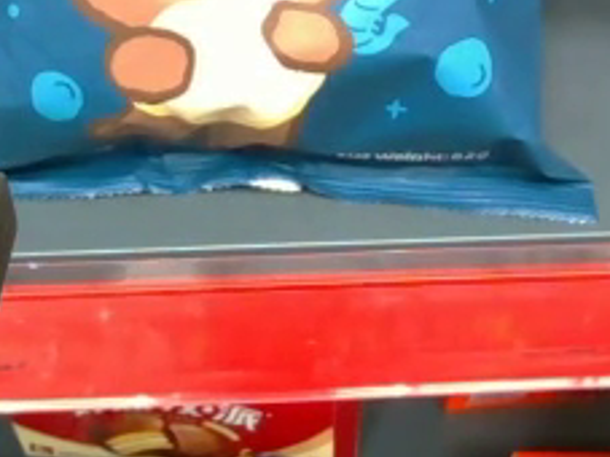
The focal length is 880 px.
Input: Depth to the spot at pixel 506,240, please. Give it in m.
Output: roughly 0.267 m
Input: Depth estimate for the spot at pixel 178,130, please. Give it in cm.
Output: roughly 25.3 cm
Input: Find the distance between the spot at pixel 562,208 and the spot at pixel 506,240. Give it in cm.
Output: roughly 2.1 cm
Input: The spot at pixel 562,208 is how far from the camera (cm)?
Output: roughly 26.9 cm
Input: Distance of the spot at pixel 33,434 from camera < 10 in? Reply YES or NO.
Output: NO
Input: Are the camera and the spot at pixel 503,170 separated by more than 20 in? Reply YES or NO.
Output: NO
